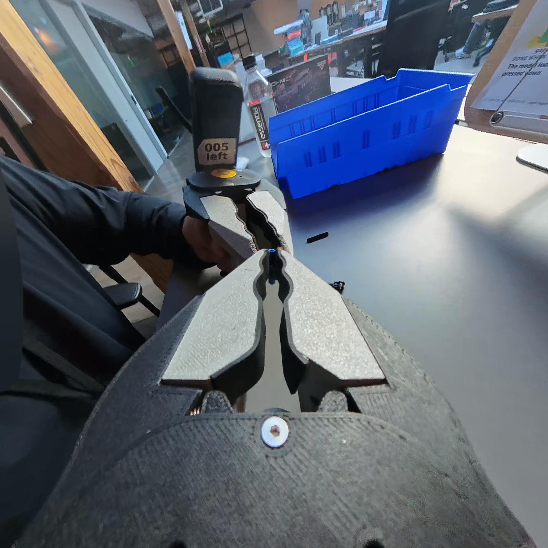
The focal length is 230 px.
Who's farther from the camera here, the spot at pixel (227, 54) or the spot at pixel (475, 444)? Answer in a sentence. Of the spot at pixel (227, 54) and the spot at pixel (475, 444), the more remote from the camera is the spot at pixel (227, 54).
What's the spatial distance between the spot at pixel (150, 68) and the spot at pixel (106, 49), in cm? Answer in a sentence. From the spot at pixel (150, 68) to the spot at pixel (106, 49) it is 138 cm.
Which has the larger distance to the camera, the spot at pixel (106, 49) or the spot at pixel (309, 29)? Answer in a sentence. Between the spot at pixel (106, 49) and the spot at pixel (309, 29), the greater distance from the camera belongs to the spot at pixel (309, 29).
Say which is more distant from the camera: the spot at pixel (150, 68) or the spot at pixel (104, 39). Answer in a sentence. Comparing how far the spot at pixel (150, 68) and the spot at pixel (104, 39) are from the camera, the farther is the spot at pixel (150, 68).
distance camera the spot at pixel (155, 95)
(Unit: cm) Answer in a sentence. The camera is separated from the spot at pixel (155, 95) by 496 cm.
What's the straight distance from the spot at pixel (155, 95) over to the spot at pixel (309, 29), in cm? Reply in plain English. Straight-line distance, the spot at pixel (155, 95) to the spot at pixel (309, 29): 335 cm.
